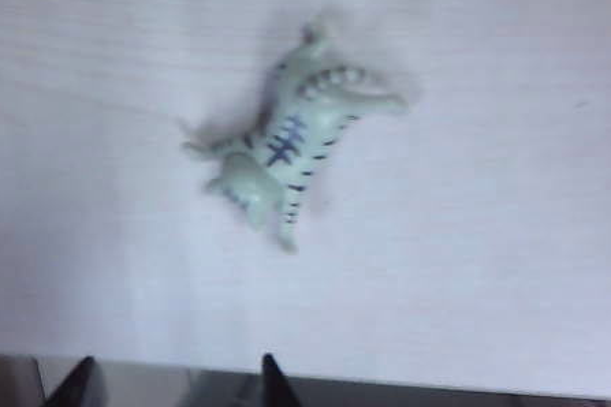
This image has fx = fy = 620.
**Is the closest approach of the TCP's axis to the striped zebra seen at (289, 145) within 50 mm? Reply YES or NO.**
YES

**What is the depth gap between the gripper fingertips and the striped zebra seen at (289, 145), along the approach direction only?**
73 mm more.

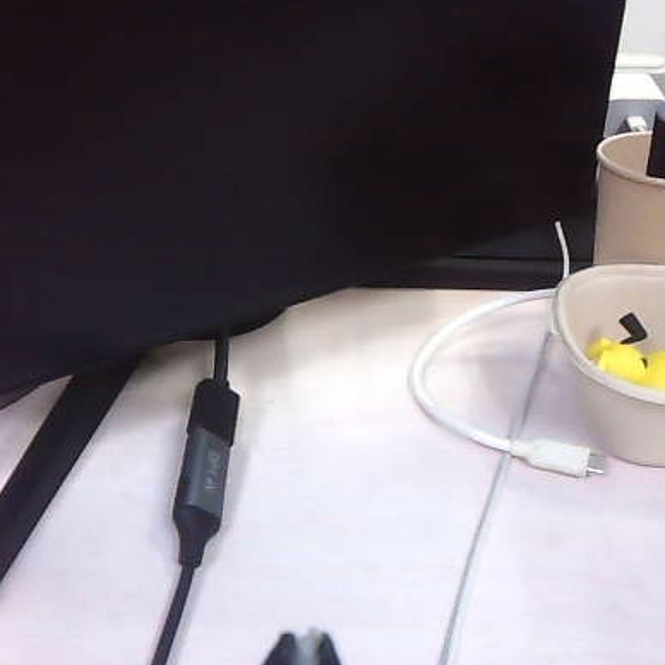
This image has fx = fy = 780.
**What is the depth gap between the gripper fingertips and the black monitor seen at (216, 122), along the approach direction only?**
228 mm more.

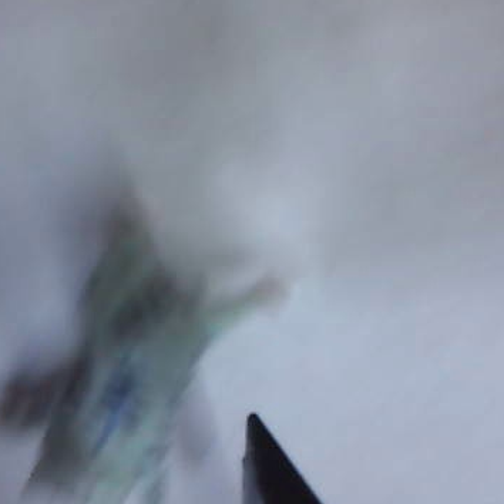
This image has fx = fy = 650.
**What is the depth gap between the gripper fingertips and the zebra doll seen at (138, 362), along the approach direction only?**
29 mm more.

